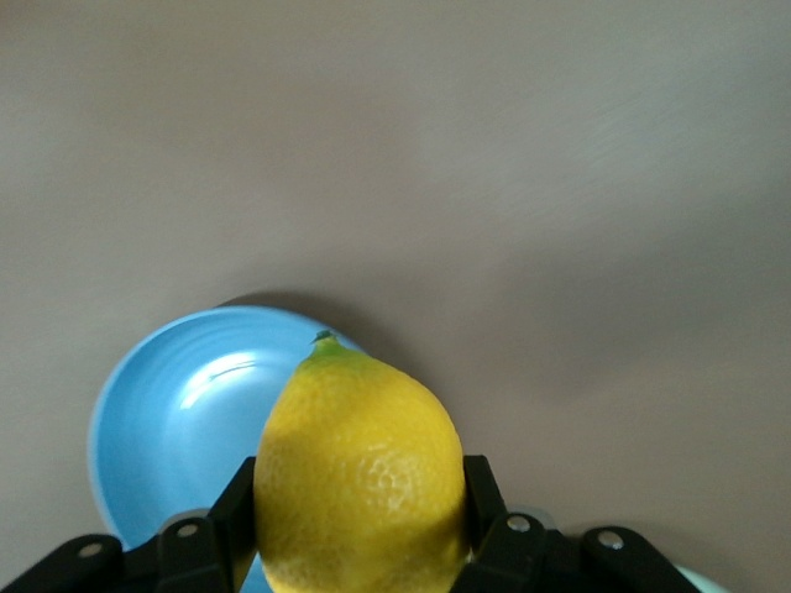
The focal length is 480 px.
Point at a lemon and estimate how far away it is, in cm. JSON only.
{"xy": [359, 493], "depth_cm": 11.0}
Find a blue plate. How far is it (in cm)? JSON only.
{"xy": [186, 404], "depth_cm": 27.9}
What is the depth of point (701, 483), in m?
0.271
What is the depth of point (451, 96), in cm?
25.2
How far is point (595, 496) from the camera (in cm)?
27.7
